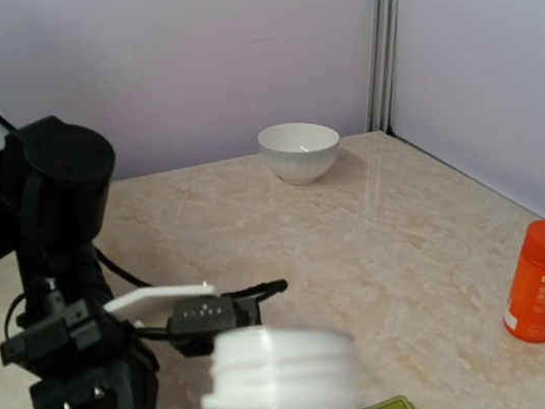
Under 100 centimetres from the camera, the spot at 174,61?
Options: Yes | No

Yes

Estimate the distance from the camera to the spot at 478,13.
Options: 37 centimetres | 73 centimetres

73 centimetres

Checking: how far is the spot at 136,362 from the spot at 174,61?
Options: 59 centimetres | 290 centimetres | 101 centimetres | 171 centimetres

59 centimetres

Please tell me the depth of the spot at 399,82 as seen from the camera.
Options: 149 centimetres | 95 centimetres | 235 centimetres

95 centimetres

